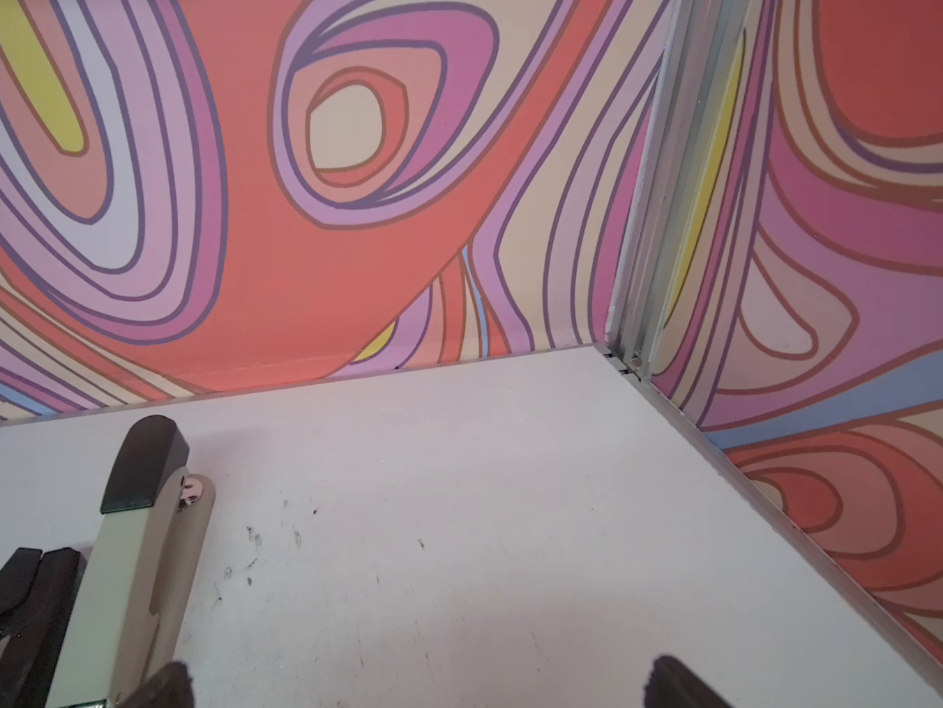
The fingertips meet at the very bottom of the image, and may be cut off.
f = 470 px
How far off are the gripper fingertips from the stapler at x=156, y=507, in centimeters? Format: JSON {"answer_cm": 19.7}
